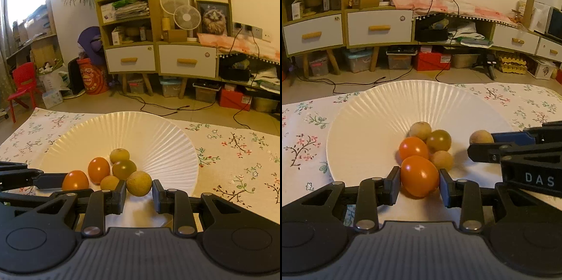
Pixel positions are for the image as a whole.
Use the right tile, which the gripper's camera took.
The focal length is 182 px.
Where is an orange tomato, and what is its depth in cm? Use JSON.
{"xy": [420, 176], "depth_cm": 14.0}
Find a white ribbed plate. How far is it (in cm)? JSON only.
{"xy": [366, 129], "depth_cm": 20.4}
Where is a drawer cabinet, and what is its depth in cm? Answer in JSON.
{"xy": [347, 30], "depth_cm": 82.8}
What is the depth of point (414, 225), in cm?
6.1
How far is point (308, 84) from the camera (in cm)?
93.7
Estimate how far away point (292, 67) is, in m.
0.870
